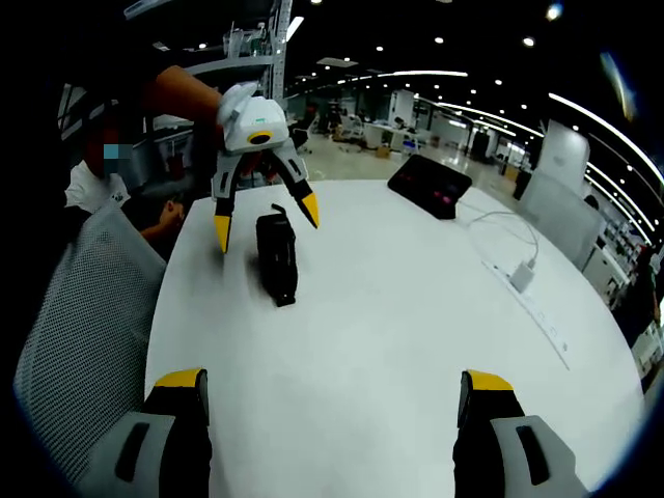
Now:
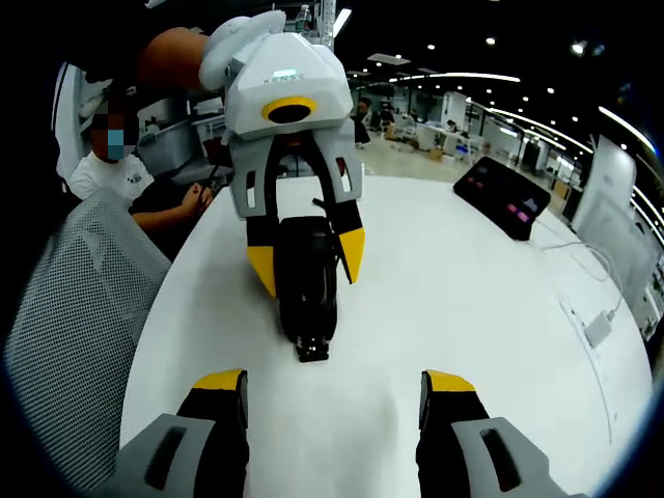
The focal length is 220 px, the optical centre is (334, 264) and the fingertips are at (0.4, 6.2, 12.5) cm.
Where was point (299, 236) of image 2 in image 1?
[266, 225]
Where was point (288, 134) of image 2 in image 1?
[255, 151]
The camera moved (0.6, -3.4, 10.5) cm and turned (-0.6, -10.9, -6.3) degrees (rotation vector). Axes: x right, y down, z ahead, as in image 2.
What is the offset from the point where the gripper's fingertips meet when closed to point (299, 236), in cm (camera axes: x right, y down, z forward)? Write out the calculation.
Same point in image 1: (266, 225)
Lens distortion: too large to triangulate
Depth ≈ 15.1 cm
Right of the camera = (x − centre x) × depth / focal length = (299 − 334) × 15.1 / 220 = -2.4 cm
Down from the camera = (y − centre y) × depth / focal length = (236 − 264) × 15.1 / 220 = -1.9 cm
Offset = (right, down, depth) − fingertips = (-2.4, -1.9, 15.1) − (0.4, 6.2, 12.5) = (-2.8, -8.1, 2.6) cm
Would closing now pinch that exact spot? no
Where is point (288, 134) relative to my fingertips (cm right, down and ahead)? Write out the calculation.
Same point in image 1: (255, 151)
Lens distortion: too large to triangulate
Depth ≈ 15.0 cm
Right of the camera ≈ -3.6 cm
Down from the camera ≈ -10.4 cm
Offset = (right, down, depth) − fingertips = (-3.6, -10.4, 15.0) − (0.4, 6.2, 12.5) = (-4.0, -16.6, 2.5) cm
Would closing now pinch that exact spot? no
